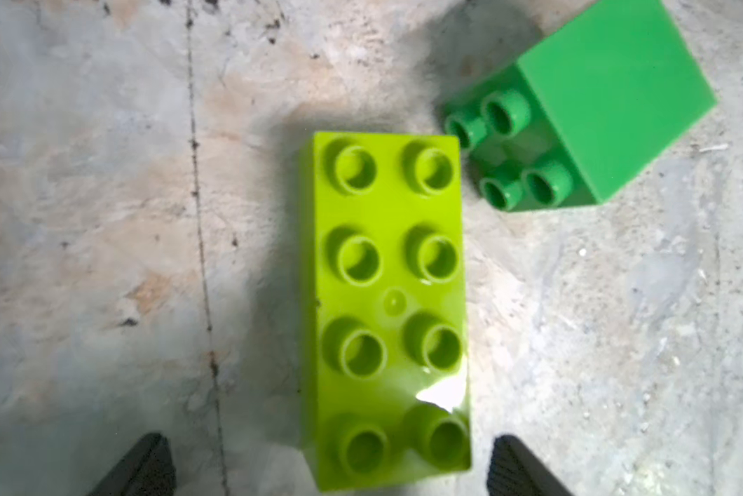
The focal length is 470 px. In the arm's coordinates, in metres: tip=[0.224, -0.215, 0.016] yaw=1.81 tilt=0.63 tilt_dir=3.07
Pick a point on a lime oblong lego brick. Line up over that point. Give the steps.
Lime oblong lego brick: at (386, 310)
Spot straight below the gripper: (330, 448)
Gap right in the image: about 0.010 m
Gap up in the image: about 0.026 m
Image right, in the arm's axes = (cos(yaw), sin(yaw)) = (cos(1.81), sin(1.81)) = (-0.237, 0.972)
Image up, in the arm's axes = (-sin(yaw), cos(yaw)) = (-0.972, -0.237)
Move = gap right * image right + gap up * image up = 0.010 * (-0.237, 0.972) + 0.026 * (-0.972, -0.237) = (-0.028, 0.004) m
Target = tip + move = (0.224, -0.215) + (-0.028, 0.004) = (0.196, -0.211) m
Distance to move = sqrt((-0.028)^2 + 0.004^2) = 0.028 m
Lined up to begin with (within 0.02 m)? 0.028 >= 0.02, so no
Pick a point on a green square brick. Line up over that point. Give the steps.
Green square brick: at (591, 101)
Spot straight below the gripper: (330, 448)
Gap right in the image: about 0.051 m
Gap up in the image: about 0.065 m
Image right, in the arm's axes = (cos(yaw), sin(yaw)) = (cos(1.81), sin(1.81)) = (-0.237, 0.972)
Image up, in the arm's axes = (-sin(yaw), cos(yaw)) = (-0.972, -0.237)
Move = gap right * image right + gap up * image up = 0.051 * (-0.237, 0.972) + 0.065 * (-0.972, -0.237) = (-0.075, 0.034) m
Target = tip + move = (0.224, -0.215) + (-0.075, 0.034) = (0.149, -0.181) m
Distance to move = sqrt((-0.075)^2 + 0.034^2) = 0.082 m
Lined up to begin with (within 0.02 m)? 0.082 >= 0.02, so no
